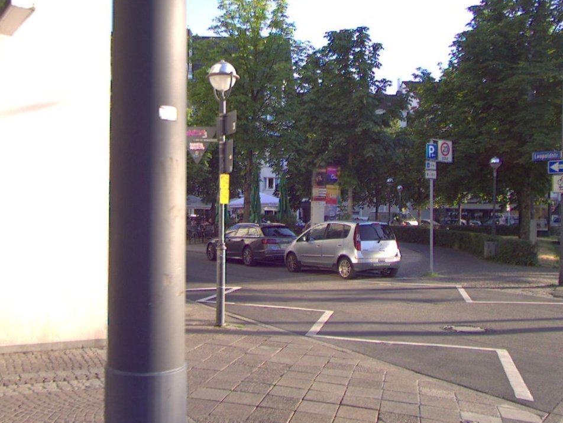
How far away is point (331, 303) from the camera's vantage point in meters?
11.3

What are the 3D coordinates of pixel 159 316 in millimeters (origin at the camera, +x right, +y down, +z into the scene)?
(-1857, 1542, 8790)

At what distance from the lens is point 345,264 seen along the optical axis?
1598 cm

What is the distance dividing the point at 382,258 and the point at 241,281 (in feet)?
12.9

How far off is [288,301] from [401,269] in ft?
23.7

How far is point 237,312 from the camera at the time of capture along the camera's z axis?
382 inches

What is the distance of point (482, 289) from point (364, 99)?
757 centimetres

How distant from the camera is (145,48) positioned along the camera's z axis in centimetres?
251

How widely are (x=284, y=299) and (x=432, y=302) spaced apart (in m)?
2.89

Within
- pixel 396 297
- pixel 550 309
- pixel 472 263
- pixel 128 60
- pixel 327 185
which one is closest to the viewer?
pixel 128 60

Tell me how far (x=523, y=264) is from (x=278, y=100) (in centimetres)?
1136

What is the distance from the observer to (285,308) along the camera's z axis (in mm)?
10483

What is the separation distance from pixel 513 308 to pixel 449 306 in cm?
108

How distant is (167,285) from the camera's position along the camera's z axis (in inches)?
532

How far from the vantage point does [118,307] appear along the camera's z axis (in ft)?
31.4

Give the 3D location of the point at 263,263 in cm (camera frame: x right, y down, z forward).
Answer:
(-66, 176, 2064)

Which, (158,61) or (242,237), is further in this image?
(242,237)

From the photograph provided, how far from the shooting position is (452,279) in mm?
15783

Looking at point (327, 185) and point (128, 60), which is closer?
point (128, 60)

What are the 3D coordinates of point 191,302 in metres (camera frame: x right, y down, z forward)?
(-1.67, 1.61, 10.65)

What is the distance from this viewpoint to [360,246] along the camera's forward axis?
1565 cm

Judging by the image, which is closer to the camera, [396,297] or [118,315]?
[118,315]

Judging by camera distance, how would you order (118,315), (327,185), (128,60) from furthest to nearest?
(327,185)
(118,315)
(128,60)
